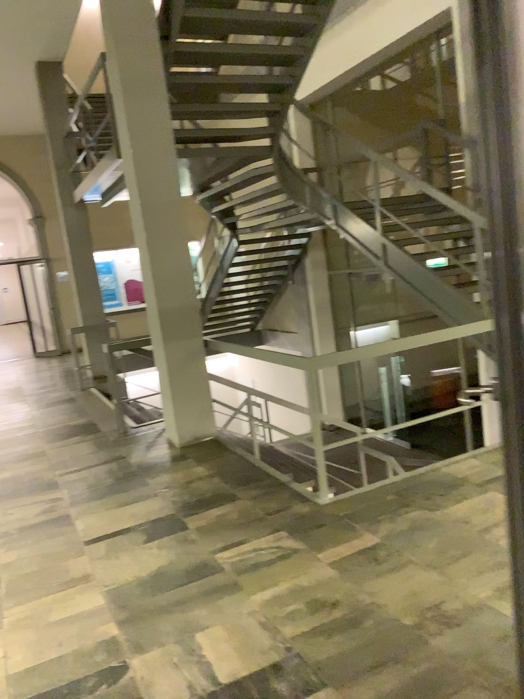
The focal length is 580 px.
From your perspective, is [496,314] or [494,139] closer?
[496,314]

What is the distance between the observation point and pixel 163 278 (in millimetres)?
4840

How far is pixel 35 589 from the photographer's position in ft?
9.63

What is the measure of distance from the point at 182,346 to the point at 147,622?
272 centimetres

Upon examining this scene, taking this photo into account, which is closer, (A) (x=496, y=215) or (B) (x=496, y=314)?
(B) (x=496, y=314)

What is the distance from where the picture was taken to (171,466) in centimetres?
453

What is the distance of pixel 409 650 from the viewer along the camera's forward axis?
7.02 ft

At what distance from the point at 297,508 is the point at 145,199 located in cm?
276

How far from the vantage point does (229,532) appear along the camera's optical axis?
3.29m

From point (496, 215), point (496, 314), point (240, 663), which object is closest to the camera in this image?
point (496, 314)

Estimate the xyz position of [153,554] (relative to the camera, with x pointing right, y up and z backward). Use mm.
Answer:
(-584, -1148, -3133)

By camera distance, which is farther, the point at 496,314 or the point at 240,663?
the point at 240,663

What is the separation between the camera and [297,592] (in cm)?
260

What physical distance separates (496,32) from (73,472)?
172 inches

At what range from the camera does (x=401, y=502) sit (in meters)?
3.40

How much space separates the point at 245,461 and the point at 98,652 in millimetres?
2241

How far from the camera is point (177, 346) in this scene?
4.93m

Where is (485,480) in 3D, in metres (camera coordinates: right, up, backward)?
(1.36, -0.84, -3.50)

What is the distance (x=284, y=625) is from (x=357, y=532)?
33.8 inches

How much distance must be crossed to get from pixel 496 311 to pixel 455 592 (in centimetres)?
196

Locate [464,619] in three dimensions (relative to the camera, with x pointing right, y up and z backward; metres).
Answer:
(0.80, -1.09, -2.27)

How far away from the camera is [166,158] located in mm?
4738

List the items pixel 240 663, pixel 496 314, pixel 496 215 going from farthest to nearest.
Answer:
pixel 240 663 > pixel 496 215 > pixel 496 314
